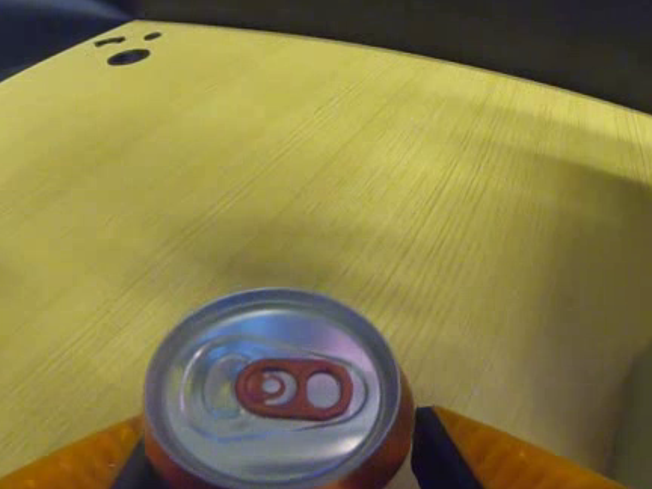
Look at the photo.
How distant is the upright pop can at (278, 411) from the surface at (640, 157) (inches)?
15.2 inches.
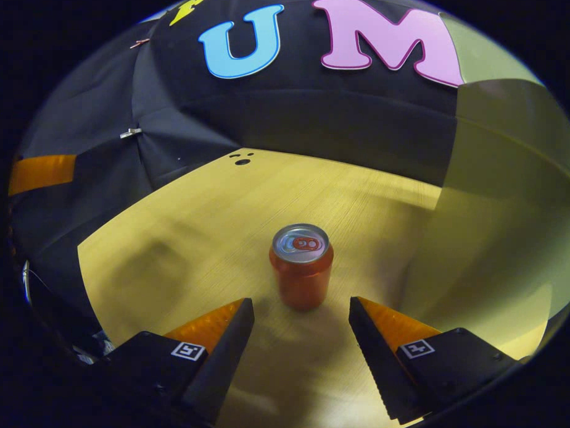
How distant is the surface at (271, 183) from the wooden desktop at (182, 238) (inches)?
10.3 inches.
